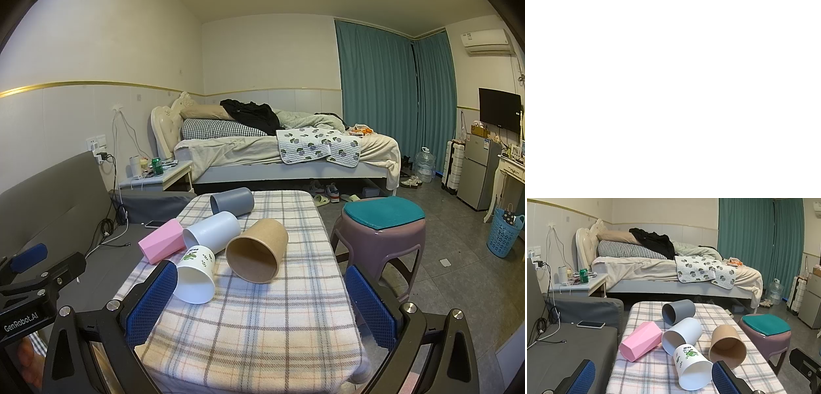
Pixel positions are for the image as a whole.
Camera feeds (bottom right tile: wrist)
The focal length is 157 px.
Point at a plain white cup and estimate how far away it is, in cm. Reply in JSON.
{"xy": [682, 334], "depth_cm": 33.9}
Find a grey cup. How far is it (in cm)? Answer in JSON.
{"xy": [678, 311], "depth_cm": 48.2}
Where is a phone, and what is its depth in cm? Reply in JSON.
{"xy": [591, 324], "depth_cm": 86.5}
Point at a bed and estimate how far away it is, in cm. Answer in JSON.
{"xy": [671, 271], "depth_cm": 153.6}
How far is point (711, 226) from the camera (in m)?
2.58
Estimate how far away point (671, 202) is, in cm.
238.1
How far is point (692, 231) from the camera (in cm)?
263.4
